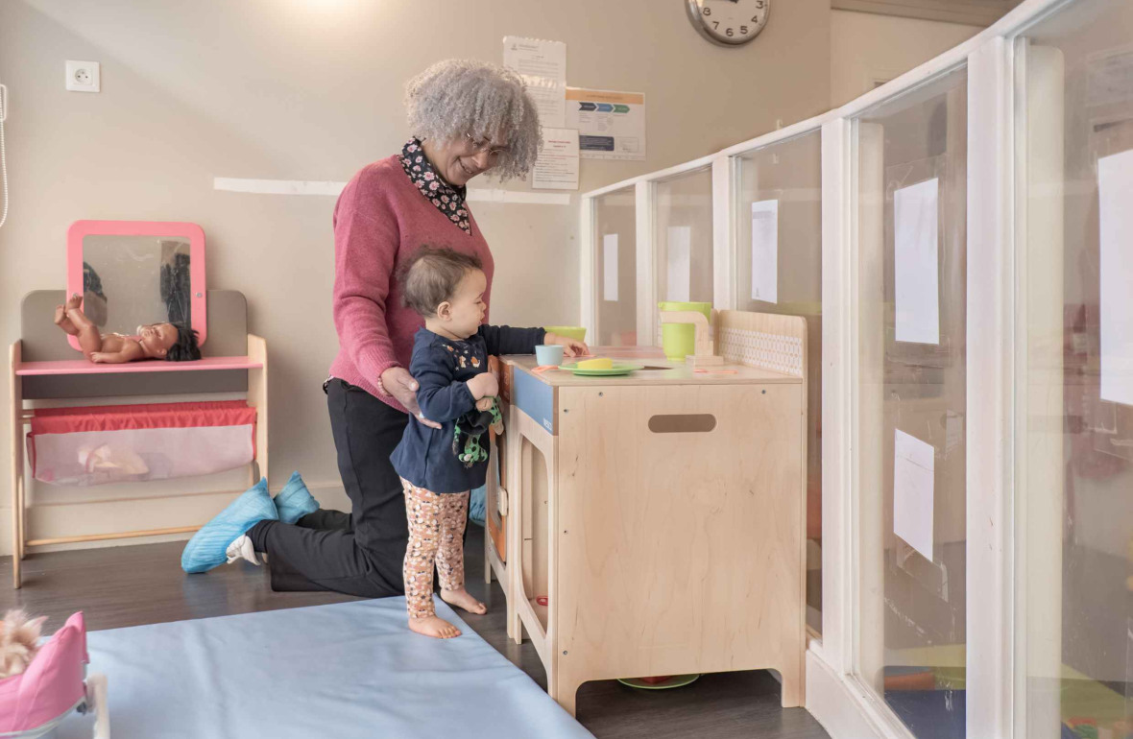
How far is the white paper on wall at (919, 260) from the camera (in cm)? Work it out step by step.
Endpoints: (915, 183), (917, 343)
Physical size ≈ 23.2 cm
Apparent size = √((917 − 915)² + (343 − 183)²) = 160 px
Focal length ≈ 860 px
Depth = focal length × physical size ÷ apparent size = 860 × 23.2 ÷ 160 = 124.7 cm
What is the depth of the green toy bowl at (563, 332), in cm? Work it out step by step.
Endpoints: (544, 327), (585, 337)
Physical size ≈ 10.3 cm
Apparent size = √((585 − 544)² + (337 − 327)²) = 42 px
Depth = focal length × physical size ÷ apparent size = 860 × 10.3 ÷ 42 = 210.9 cm
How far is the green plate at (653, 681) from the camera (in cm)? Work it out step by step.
Endpoints: (618, 682), (699, 677)
Physical size ≈ 15.7 cm
Apparent size = √((699 − 618)² + (682 − 677)²) = 81 px
Depth = focal length × physical size ÷ apparent size = 860 × 15.7 ÷ 81 = 166.7 cm
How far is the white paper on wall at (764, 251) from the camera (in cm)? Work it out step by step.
Endpoints: (764, 200), (764, 302)
Physical size ≈ 20.9 cm
Apparent size = 302 − 200 = 102 px
Depth = focal length × physical size ÷ apparent size = 860 × 20.9 ÷ 102 = 176.2 cm
